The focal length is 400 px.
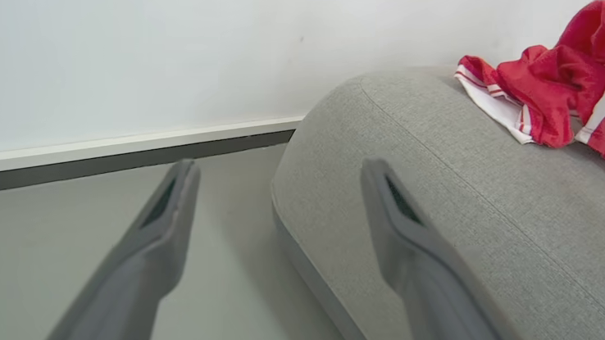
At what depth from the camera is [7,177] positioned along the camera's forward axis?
0.55m

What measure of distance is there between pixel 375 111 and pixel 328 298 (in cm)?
26.0

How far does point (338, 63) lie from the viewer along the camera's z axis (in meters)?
0.83

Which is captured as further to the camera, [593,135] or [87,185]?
[87,185]

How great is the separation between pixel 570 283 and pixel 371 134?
226mm

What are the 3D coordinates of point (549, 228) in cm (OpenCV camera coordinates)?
(22.3, 5.3, 37.8)

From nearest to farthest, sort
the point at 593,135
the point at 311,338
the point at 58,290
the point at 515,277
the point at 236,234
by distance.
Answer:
1. the point at 515,277
2. the point at 593,135
3. the point at 58,290
4. the point at 311,338
5. the point at 236,234

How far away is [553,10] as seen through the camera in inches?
49.90

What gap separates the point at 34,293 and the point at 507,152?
1.905ft

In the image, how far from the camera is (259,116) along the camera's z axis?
80.7cm

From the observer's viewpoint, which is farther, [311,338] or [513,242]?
[311,338]

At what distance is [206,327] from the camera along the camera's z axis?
21.27 inches

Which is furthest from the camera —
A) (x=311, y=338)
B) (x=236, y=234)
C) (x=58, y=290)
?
(x=236, y=234)

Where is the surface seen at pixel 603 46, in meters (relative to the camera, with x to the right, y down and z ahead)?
(0.311, -0.128, 0.419)

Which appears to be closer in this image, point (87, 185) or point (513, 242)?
point (513, 242)

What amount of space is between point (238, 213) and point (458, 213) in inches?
16.06

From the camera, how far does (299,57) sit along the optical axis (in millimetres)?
748

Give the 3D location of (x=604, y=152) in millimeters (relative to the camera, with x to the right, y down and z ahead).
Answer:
(324, -19, 444)

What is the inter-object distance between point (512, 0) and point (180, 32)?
93.0 cm

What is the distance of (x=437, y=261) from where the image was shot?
0.246ft

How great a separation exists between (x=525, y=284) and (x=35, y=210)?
0.62 metres

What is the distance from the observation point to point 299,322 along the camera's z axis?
60.0 cm

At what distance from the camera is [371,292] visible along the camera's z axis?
0.47 meters
